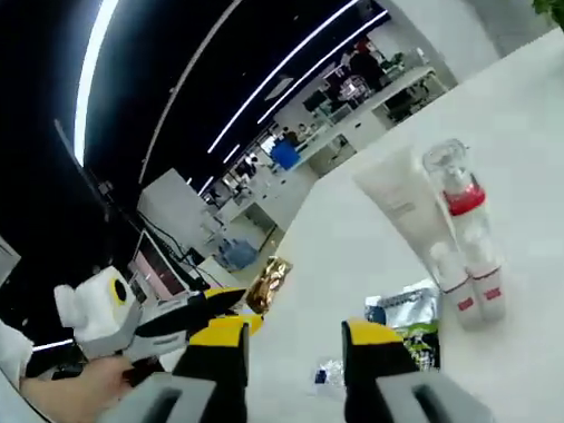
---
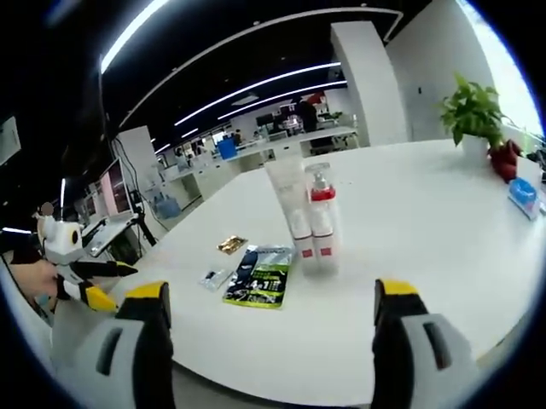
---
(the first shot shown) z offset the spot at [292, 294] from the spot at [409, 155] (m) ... 0.349
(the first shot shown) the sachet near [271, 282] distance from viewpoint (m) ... 0.212
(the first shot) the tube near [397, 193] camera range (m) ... 0.178
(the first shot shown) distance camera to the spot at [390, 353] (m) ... 0.070
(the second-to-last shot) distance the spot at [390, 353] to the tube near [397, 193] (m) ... 0.140
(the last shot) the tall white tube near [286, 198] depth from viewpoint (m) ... 0.282
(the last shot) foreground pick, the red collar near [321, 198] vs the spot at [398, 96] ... red collar near [321, 198]
